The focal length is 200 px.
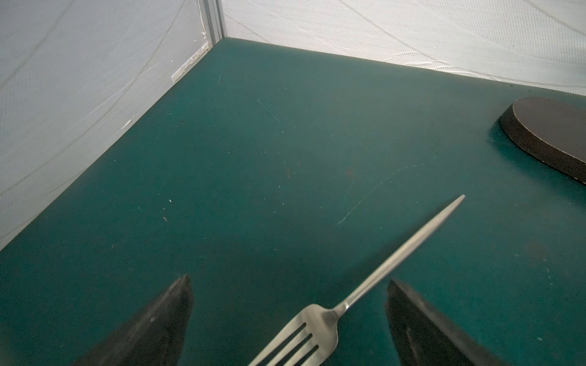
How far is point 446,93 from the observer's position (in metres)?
0.311

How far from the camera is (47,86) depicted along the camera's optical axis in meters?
0.222

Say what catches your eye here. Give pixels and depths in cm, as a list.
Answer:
- silver fork [396, 256]: 16.1 cm

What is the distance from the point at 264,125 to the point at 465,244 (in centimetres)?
22.4

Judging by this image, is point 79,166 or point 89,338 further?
point 79,166

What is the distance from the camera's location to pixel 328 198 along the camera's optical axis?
7.57 inches

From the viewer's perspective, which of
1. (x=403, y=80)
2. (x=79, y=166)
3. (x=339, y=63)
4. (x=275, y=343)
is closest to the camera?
(x=275, y=343)

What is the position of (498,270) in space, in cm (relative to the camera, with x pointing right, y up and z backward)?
(16.2, -6.7, -15.9)

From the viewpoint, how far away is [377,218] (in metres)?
0.181

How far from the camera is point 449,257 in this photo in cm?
16.3

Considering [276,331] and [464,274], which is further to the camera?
[464,274]

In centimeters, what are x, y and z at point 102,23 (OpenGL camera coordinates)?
(-23.8, 18.3, -25.8)

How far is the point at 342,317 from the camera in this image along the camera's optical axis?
137 mm

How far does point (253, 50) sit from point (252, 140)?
230 millimetres

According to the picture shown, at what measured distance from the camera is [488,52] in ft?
1.106

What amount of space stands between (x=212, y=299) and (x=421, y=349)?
0.122 meters

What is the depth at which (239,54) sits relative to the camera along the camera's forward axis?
0.366 m

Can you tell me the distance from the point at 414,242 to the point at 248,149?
17.7 cm
